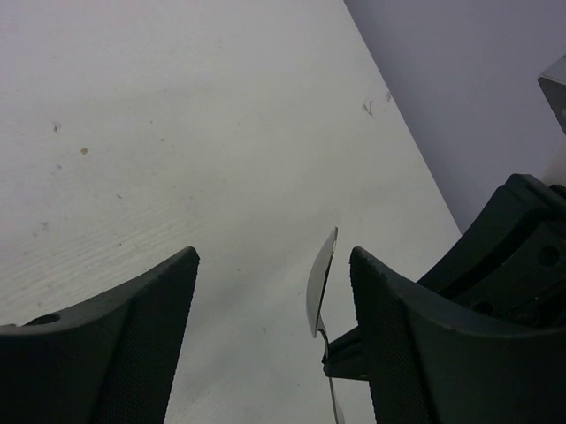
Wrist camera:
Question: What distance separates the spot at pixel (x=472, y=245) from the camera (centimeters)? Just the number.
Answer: 15.1

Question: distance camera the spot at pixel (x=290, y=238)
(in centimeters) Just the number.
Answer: 39.6

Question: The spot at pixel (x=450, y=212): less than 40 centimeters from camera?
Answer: no

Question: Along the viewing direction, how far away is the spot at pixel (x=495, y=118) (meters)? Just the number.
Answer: 0.582

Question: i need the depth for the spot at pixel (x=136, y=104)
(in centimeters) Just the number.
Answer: 32.9

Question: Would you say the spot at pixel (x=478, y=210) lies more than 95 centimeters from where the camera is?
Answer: no

